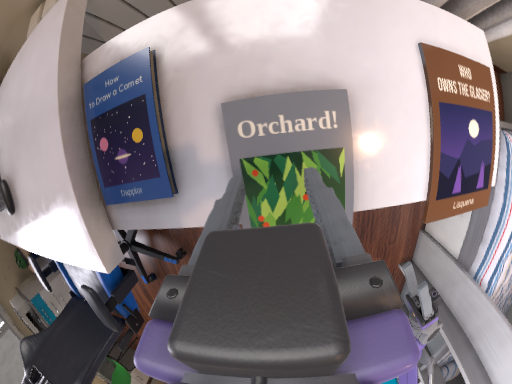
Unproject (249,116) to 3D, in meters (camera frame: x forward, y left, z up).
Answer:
(0.189, 0.006, 0.075)

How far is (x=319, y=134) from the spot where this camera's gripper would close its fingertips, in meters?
0.072

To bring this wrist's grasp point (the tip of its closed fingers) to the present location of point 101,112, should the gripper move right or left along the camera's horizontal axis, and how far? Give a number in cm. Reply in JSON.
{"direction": "left", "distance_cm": 22.5}

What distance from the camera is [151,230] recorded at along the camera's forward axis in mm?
1110

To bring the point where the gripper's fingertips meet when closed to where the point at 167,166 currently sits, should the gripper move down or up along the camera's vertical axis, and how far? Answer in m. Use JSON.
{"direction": "up", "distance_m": 0.021}

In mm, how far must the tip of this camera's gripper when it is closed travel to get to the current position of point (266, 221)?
71

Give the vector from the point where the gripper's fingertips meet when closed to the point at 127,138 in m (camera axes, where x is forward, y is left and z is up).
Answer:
(0.040, 0.176, 0.057)

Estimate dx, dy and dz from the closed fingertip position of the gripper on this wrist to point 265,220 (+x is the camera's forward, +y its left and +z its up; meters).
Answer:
(0.056, 0.004, -0.042)

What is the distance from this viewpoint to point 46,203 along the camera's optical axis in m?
0.219

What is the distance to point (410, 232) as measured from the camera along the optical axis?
3.127 ft

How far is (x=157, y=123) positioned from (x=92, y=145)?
4.92 inches

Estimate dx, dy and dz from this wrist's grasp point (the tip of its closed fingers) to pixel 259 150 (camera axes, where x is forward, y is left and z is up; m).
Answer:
(0.032, 0.012, 0.032)

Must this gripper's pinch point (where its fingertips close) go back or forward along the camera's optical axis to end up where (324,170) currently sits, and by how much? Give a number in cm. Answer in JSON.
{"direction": "forward", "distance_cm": 3.2}

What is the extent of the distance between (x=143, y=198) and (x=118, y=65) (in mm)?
182

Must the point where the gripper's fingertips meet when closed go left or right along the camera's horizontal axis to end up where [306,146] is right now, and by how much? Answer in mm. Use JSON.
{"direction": "right", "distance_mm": 36}

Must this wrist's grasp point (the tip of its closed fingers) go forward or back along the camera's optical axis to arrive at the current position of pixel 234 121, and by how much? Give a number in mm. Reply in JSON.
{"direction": "forward", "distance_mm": 25}

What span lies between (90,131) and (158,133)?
129 millimetres

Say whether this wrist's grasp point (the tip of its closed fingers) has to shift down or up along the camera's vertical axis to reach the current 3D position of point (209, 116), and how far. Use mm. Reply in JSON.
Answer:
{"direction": "up", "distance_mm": 74}

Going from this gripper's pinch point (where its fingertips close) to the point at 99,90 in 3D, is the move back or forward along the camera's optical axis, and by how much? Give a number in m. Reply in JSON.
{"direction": "forward", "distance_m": 0.021}

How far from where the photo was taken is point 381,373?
26 mm
